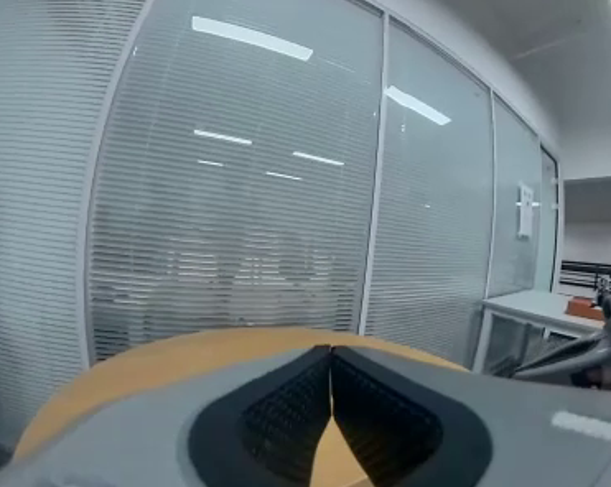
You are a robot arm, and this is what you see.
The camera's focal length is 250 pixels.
quick q: the tabletop at (x=200, y=351) under 34 cm from the cam?
a. No b. Yes
Answer: a
Which has the larger distance to the camera, the spot at (x=547, y=237) or the spot at (x=481, y=206)?
a. the spot at (x=481, y=206) b. the spot at (x=547, y=237)
Answer: b
For this image, is the spot at (x=252, y=198) less than 60 cm away from the camera?
a. Yes b. No
Answer: b
From where the camera is, is the spot at (x=262, y=306) the more distant one compared to the spot at (x=414, y=213)?
a. No b. Yes
Answer: a
Which one's further back, the spot at (x=478, y=254) or the spot at (x=163, y=183)?
a. the spot at (x=478, y=254) b. the spot at (x=163, y=183)
Answer: a
distance from the tabletop at (x=200, y=351) to the spot at (x=262, y=306)?
a. 32.5 cm b. 15.0 cm c. 7.0 cm
Answer: a
How far does the spot at (x=414, y=213) sit from the spot at (x=478, y=254)?
a. 72.2 cm b. 264.0 cm c. 138.0 cm
Answer: a
How far does the spot at (x=163, y=183) sit from the spot at (x=481, y=206)?
a. 183.2 cm b. 293.7 cm
Answer: a
